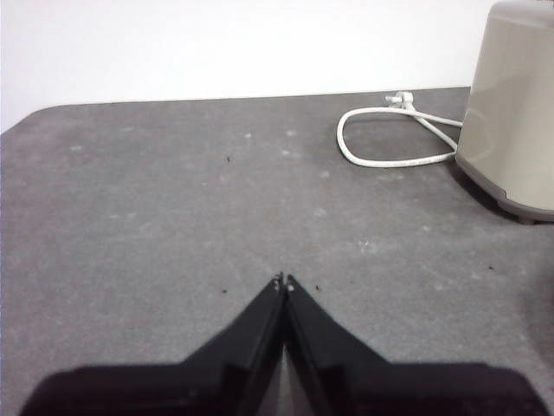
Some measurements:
depth of the spot at x=137, y=326
Reply in plain English. Answer: Relative to the camera, the spot at x=137, y=326 sits at a depth of 10.9 inches.
Give me the range from the camera to the toaster @ x=512, y=104. Reply in plain English. Answer: The distance from the camera to the toaster @ x=512, y=104 is 13.7 inches.
Has the spot at x=9, y=228 got more than 40 inches of space between it and the camera? Write 1 for yes and 0 for no. Answer: 0
The spot at x=452, y=147 is how far from the camera? Reply in plain English. Answer: From the viewpoint of this photo, the spot at x=452, y=147 is 20.8 inches away.
Is the spot at x=61, y=126 at a shallower depth than the spot at x=515, y=363? Write 1 for yes and 0 for no. Answer: 0
